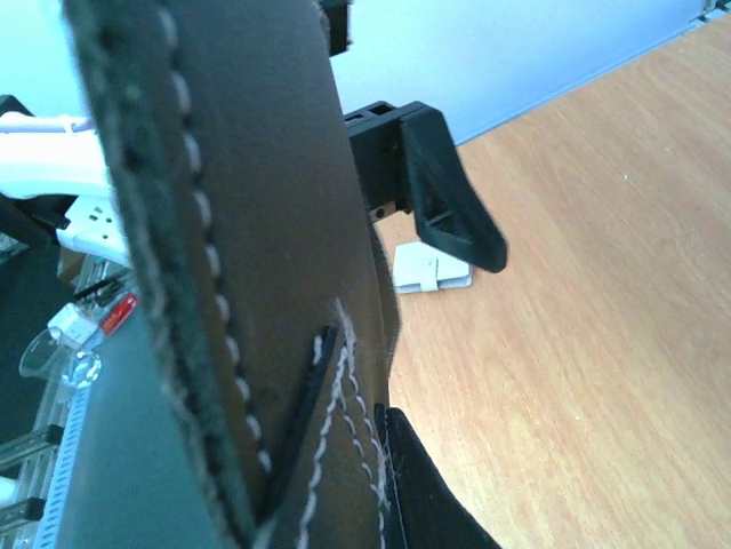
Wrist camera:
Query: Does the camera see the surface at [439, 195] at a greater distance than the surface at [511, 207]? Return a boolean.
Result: False
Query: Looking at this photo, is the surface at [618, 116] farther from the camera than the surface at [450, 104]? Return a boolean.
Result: False
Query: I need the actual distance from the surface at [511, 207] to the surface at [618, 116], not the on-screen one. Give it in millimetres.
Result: 202
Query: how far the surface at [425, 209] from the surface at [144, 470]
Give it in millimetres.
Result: 623
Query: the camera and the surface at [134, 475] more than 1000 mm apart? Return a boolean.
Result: False
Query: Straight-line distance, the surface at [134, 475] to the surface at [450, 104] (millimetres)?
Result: 748
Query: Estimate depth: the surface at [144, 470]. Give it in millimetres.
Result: 634
